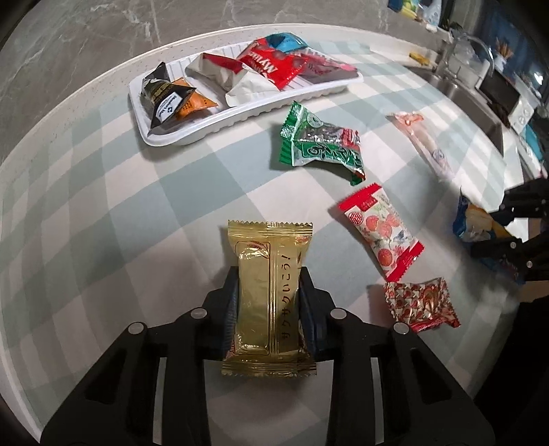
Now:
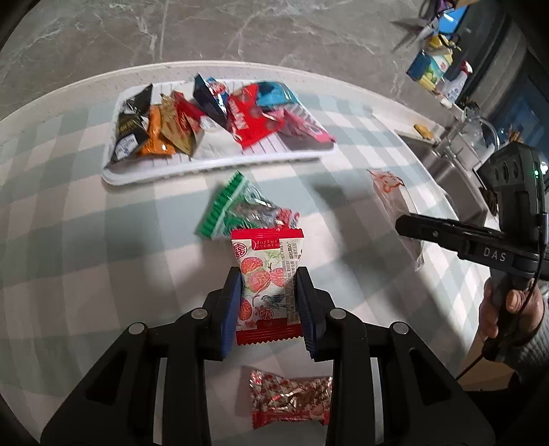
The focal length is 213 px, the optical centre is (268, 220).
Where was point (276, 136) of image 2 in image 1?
[300, 78]
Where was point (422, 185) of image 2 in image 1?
[440, 102]
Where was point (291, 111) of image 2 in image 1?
[306, 53]
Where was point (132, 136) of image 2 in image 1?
[172, 93]
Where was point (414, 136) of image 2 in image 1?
[413, 64]
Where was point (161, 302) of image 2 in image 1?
hidden
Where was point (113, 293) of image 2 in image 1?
[198, 258]
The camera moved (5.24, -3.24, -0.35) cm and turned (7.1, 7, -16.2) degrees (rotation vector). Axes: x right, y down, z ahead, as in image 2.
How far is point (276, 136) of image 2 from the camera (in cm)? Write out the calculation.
Match in image 1: (300, 78)
Lens distortion: too large to triangulate
Estimated depth ~ 27.6 cm
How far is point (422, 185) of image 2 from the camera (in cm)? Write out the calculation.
Match in image 1: (440, 102)
Lens distortion: too large to triangulate
Estimated depth ~ 35.5 cm
